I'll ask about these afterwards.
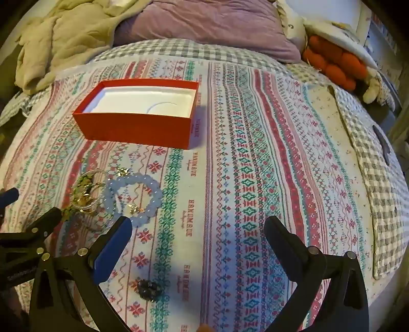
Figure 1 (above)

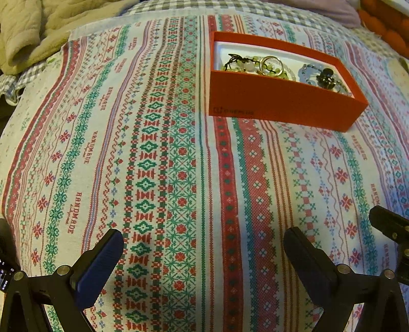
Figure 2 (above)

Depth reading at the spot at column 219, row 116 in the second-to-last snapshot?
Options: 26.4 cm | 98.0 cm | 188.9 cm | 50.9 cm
26.4 cm
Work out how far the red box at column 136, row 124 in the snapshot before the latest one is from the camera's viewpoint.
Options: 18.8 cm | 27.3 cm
18.8 cm
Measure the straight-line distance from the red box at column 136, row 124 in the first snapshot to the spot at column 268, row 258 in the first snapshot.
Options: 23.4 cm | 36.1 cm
23.4 cm
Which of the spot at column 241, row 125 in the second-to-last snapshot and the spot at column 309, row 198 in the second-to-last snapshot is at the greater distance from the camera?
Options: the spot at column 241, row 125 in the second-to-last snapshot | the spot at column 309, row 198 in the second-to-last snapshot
the spot at column 241, row 125 in the second-to-last snapshot
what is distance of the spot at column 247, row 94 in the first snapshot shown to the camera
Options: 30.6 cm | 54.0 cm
30.6 cm
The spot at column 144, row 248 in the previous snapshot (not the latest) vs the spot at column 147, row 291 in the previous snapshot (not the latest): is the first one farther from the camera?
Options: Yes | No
Yes
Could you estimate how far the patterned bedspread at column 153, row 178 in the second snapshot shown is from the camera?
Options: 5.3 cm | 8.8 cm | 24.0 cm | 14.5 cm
14.5 cm
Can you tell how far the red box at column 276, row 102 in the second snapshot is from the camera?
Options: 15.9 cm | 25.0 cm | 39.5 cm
15.9 cm
